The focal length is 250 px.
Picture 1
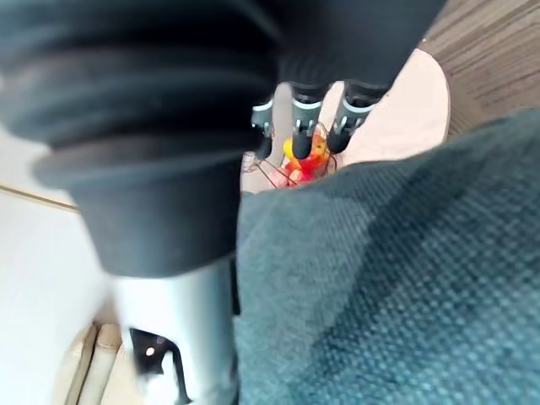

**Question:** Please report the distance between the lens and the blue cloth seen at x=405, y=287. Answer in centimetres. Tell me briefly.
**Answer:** It's roughly 8.3 cm from the lens.

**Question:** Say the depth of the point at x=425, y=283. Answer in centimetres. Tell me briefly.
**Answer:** That's 7.8 cm.

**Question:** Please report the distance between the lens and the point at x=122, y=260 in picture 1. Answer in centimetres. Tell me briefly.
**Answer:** Roughly 6.9 cm.

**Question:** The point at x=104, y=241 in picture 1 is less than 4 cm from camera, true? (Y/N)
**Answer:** N

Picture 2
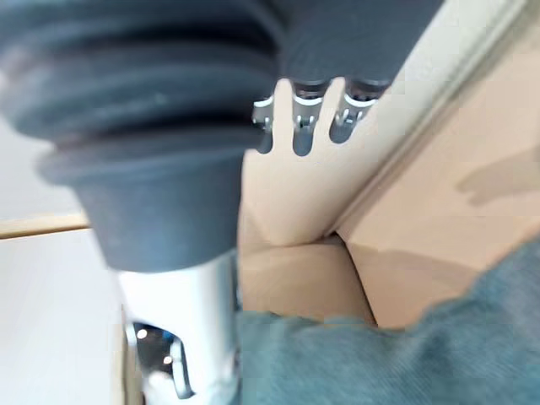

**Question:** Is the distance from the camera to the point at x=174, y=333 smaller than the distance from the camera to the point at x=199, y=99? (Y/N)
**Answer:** N

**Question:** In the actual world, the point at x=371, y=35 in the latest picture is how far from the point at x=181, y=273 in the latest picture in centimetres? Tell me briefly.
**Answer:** I get 8.3 cm.

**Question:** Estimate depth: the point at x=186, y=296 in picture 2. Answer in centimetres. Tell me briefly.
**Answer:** Looks like 7.3 cm.

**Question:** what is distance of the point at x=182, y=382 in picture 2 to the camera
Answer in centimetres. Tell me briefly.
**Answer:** Looks like 9.1 cm.

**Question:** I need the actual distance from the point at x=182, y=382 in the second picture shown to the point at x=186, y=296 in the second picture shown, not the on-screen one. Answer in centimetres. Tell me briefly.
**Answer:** ~4.1 cm

